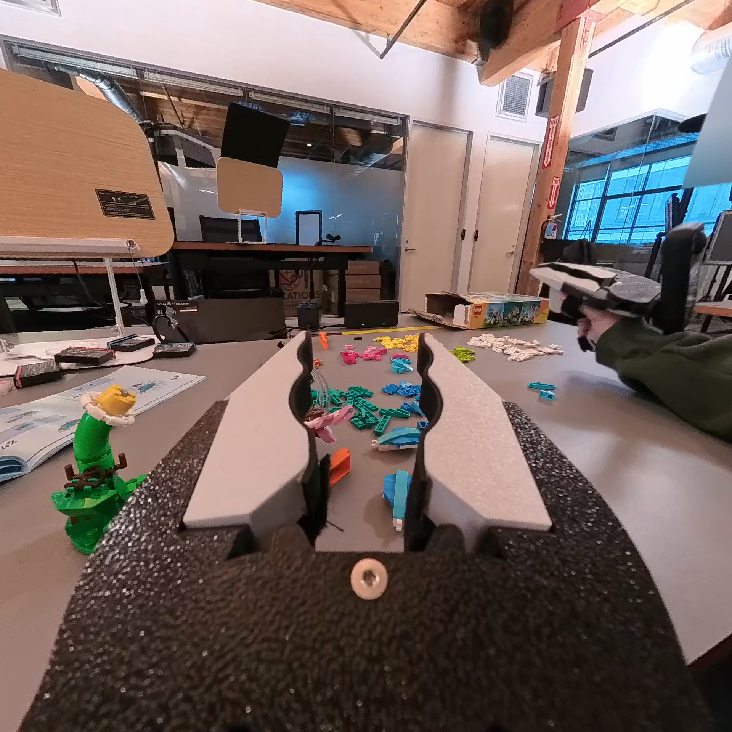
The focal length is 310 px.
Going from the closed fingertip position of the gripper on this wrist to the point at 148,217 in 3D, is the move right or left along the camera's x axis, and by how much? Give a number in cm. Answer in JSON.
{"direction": "left", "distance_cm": 36.3}

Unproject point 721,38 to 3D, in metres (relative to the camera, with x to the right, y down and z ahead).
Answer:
(3.624, -3.344, 3.134)

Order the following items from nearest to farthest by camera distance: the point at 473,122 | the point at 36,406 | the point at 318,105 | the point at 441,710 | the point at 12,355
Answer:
the point at 441,710 → the point at 36,406 → the point at 12,355 → the point at 318,105 → the point at 473,122

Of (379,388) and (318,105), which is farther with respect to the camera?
(318,105)

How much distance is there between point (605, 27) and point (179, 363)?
6109mm

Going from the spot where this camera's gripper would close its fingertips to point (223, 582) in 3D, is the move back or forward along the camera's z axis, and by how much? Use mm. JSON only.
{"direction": "back", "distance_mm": 103}

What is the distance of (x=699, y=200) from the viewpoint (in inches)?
190.53

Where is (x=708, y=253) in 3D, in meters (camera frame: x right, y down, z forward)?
(2.185, -0.718, 1.959)

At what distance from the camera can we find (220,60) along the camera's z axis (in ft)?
9.752

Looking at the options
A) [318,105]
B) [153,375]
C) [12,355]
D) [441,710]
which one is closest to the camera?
[441,710]

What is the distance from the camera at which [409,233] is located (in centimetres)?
431.3

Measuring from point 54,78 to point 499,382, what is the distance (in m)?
4.614

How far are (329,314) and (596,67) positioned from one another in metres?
4.627

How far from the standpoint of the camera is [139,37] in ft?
8.940

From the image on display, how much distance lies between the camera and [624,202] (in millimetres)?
4757

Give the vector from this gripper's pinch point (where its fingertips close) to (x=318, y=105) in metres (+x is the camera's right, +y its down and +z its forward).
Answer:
(-0.537, -2.913, 3.293)

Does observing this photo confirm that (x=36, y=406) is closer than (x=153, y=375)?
Yes

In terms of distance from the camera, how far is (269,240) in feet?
12.109

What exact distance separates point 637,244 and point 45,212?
633.9cm

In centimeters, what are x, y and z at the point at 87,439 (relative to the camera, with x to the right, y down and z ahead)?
(-15.2, 4.0, 16.8)

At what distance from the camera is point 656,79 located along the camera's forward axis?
3479 millimetres

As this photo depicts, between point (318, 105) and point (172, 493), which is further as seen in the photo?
point (318, 105)

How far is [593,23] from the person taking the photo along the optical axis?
111.05 inches

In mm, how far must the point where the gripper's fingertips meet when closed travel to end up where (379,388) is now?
244

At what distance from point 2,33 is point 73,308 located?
2539 mm

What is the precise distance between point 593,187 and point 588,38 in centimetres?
266.7

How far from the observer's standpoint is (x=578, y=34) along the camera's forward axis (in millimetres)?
2821
